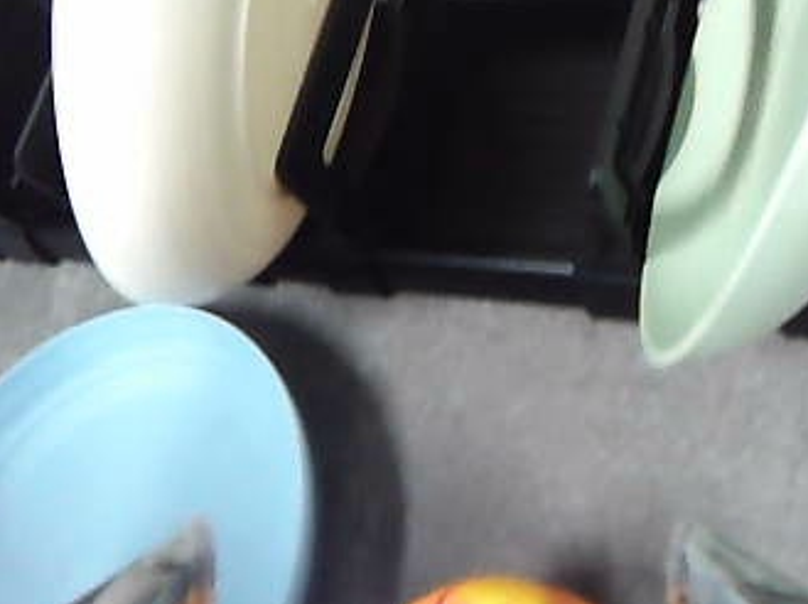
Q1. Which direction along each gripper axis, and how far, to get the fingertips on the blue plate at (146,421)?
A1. Go 11 cm left, 10 cm down and 26 cm forward.

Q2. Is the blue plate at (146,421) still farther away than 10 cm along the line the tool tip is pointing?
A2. yep

